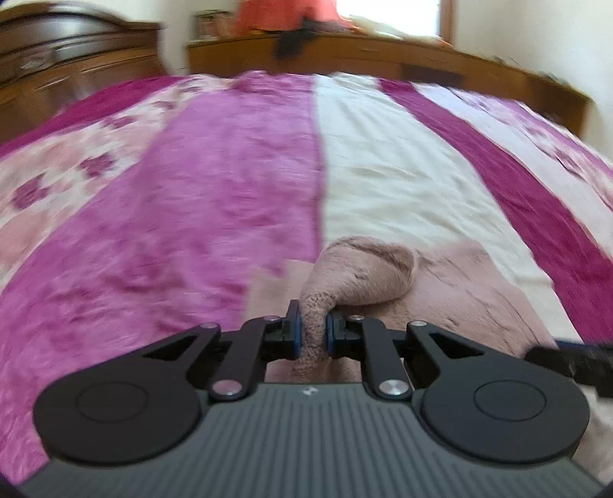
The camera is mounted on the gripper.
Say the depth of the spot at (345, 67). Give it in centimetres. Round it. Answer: 193
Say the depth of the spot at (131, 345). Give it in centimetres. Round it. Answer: 20
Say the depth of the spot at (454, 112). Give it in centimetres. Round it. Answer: 82
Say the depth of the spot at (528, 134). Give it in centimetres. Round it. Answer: 71
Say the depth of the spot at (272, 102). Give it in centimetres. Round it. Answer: 83
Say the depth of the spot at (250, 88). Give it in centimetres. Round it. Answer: 101
